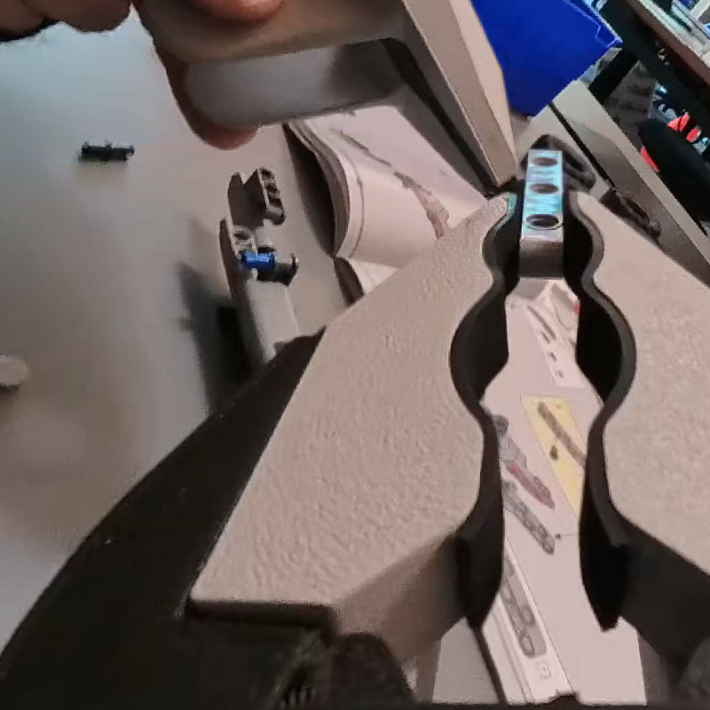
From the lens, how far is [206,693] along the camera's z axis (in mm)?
66

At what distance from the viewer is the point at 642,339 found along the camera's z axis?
0.288 feet

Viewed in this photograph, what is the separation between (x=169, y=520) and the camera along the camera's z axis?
0.08 meters

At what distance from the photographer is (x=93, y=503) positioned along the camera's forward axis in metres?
0.19

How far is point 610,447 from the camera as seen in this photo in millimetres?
75

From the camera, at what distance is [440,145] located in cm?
16.4

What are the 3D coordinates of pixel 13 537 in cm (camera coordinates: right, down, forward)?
(-6.5, 3.5, 17.9)

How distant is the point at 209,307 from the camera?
0.25 m

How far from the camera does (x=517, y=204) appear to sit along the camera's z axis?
123 mm

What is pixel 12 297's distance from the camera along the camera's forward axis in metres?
0.22
